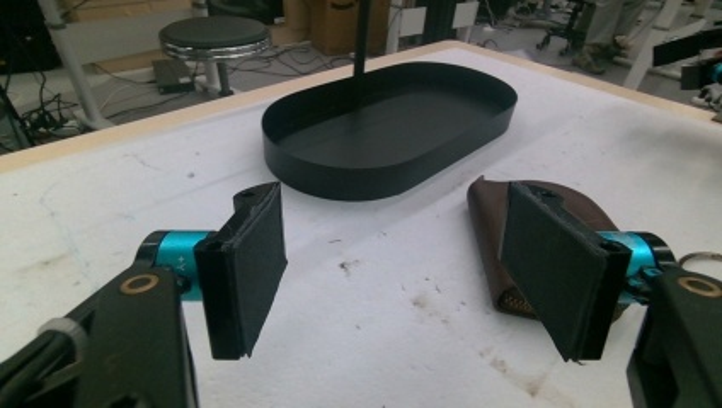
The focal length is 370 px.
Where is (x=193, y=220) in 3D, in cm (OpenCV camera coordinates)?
(-11.7, 1.1, 25.6)

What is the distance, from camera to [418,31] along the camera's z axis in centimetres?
223.2

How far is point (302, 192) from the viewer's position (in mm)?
288

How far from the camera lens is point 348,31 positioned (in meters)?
2.553

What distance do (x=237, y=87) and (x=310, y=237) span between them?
6.648 feet

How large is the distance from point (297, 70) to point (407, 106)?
208.1 cm

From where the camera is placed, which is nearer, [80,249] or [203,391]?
[203,391]

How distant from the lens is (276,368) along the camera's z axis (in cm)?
17.7

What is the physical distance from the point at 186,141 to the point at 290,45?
2.681 m

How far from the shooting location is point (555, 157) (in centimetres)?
35.9

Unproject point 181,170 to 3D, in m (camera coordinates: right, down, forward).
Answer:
(-0.147, -0.027, 0.301)

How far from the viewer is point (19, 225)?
24.2cm

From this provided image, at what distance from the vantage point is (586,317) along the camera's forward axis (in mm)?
73

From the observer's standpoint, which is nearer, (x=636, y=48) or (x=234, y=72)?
(x=234, y=72)

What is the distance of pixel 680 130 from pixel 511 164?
0.830 feet

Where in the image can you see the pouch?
[494,230]

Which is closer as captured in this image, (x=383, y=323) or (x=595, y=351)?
(x=595, y=351)

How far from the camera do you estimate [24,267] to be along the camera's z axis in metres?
0.215
